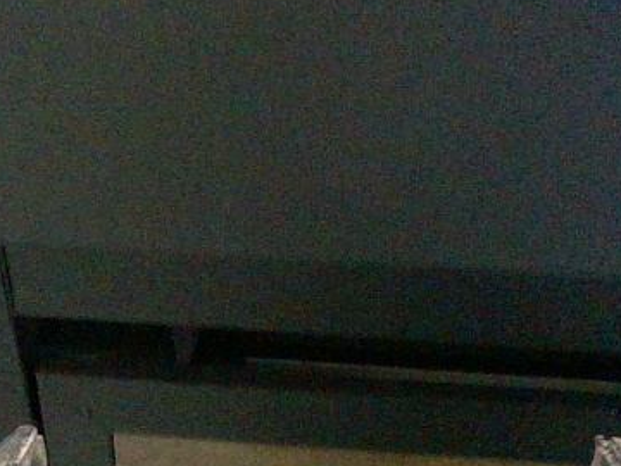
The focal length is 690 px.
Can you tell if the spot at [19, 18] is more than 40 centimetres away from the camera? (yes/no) no
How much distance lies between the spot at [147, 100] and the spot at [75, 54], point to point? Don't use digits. two centimetres
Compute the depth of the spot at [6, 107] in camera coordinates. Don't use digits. seventeen centimetres
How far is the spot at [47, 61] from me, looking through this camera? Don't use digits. sixteen centimetres
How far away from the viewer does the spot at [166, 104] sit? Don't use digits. seventeen centimetres
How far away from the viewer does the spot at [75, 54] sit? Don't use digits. sixteen centimetres
